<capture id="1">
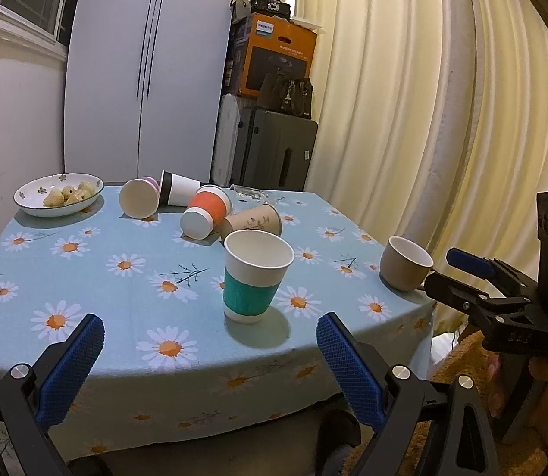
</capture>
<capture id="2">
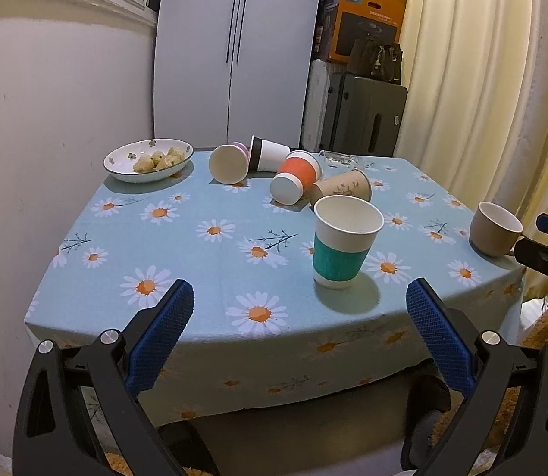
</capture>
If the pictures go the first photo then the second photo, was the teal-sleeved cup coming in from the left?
yes

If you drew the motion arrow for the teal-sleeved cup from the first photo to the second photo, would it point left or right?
right

